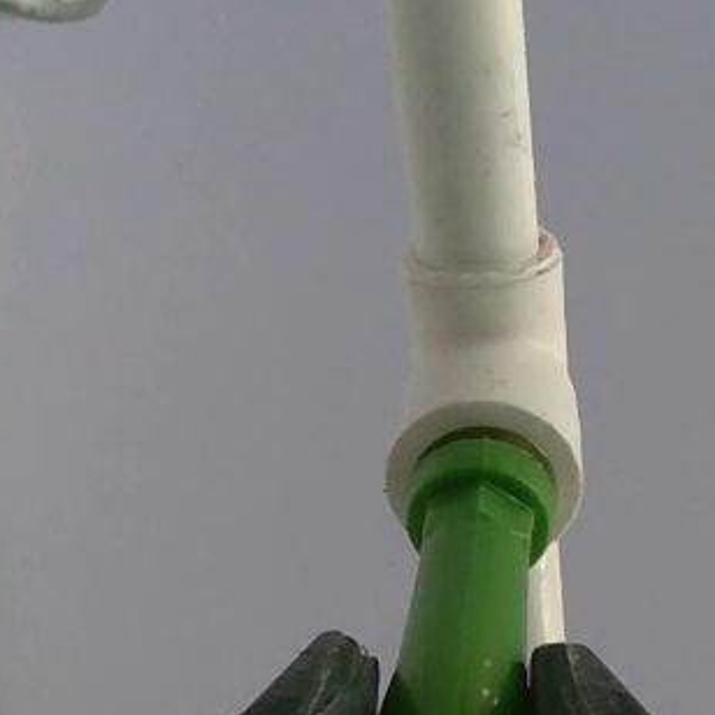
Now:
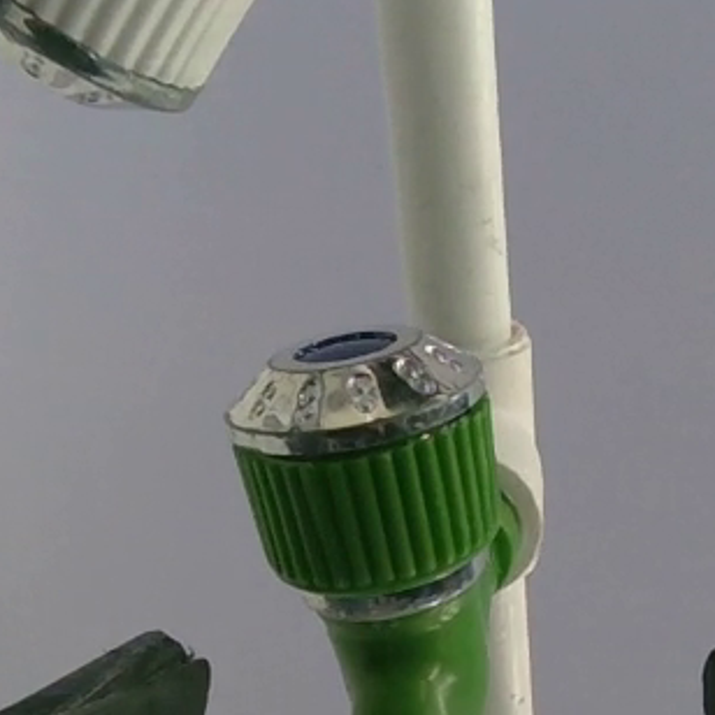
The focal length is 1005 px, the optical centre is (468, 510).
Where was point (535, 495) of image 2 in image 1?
[573, 448]
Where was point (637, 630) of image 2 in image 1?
[658, 513]
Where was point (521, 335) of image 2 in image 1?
[550, 247]
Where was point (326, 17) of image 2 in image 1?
out of view
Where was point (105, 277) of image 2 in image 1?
[74, 151]
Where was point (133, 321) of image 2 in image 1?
[109, 200]
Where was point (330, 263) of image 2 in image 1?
[319, 126]
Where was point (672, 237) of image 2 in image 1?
[694, 84]
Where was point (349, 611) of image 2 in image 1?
moved
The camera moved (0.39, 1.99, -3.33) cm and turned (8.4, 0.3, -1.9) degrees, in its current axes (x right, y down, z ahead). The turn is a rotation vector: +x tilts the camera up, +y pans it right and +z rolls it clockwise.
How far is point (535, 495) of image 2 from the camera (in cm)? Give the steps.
In image 1: (573, 448)
Lens distortion: small
Corrected for the turn = (573, 448) rotated by (-8.4, -0.3, 1.9) degrees = (567, 599)
Shift in y = 599 - 495 = 104 px
Pixels from centre = 599 - 510 = 89 px
Depth = (focal length × move down - pixels from centre × move ahead) / shift = (1005 × 1.99 - 89 × (-3.33)) / 104 = (1999.95 - (-296.37)) / 104 = 2296.32 / 104 = 22.1 cm
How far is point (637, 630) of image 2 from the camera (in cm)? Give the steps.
In image 1: (658, 513)
Lens distortion: small
Corrected for the turn = (658, 513) rotated by (-8.4, -0.3, 1.9) degrees = (652, 668)
Shift in y = 668 - 630 = 38 px
Pixels from centre = 668 - 510 = 158 px
Depth = (focal length × move down - pixels from centre × move ahead) / shift = (1005 × 1.99 - 158 × (-3.33)) / 38 = (1999.95 - (-526.14)) / 38 = 2526.09 / 38 = 66.5 cm
